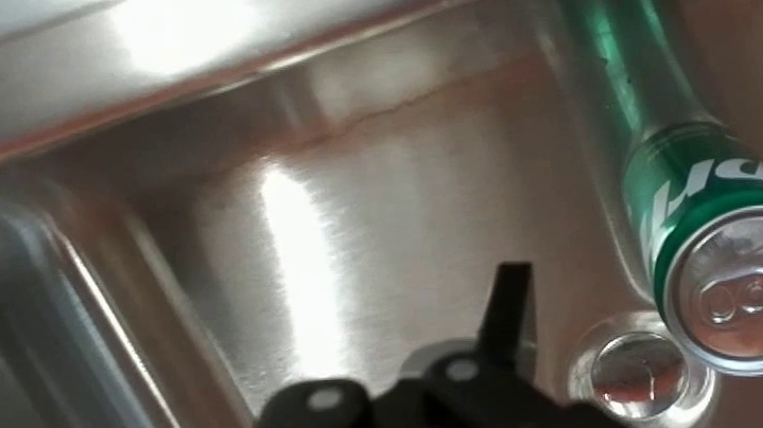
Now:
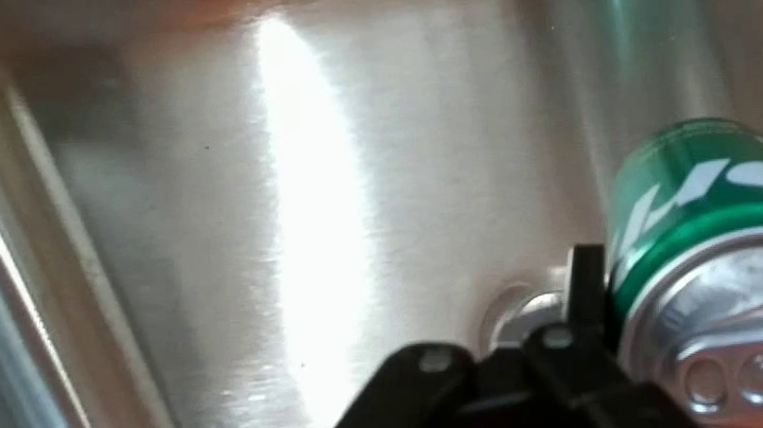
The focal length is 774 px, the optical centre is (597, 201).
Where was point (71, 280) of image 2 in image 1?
[199, 385]
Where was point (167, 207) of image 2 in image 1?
[278, 307]
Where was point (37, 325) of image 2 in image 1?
out of view
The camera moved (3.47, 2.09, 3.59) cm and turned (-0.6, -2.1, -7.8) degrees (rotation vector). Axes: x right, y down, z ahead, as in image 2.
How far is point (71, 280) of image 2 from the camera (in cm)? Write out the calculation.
Same point in image 1: (199, 385)
Lens distortion: small
Corrected for the turn = (199, 385) rotated by (0.6, 2.1, 7.8) degrees = (215, 321)
Parallax in x = 215 - 71 = 144 px
Pixels from centre = 215 - 597 = -382 px
Depth = (focal length * move right - pixels from centre * move ahead) / parallax = (774 * 3.47 - (-382) * 3.59) / 144 = (2685.78 - (-1371.38)) / 144 = 4057.16 / 144 = 28.2 cm
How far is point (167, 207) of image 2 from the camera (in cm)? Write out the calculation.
Same point in image 1: (278, 307)
Lens distortion: small
Corrected for the turn = (278, 307) rotated by (0.6, 2.1, 7.8) degrees = (300, 256)
Parallax in x = 300 - 167 = 133 px
Pixels from centre = 300 - 597 = -297 px
Depth = (focal length * move right - pixels from centre * move ahead) / parallax = (774 * 3.47 - (-297) * 3.59) / 133 = (2685.78 - (-1066.23)) / 133 = 3752.01 / 133 = 28.2 cm
